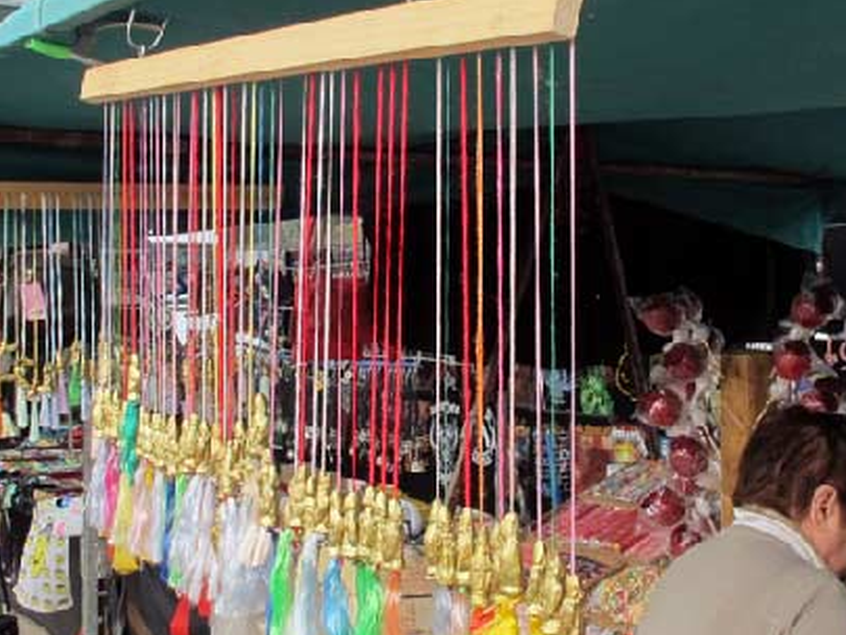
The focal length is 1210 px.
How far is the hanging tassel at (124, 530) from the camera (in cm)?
223.6
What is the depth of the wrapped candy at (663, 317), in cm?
363.1
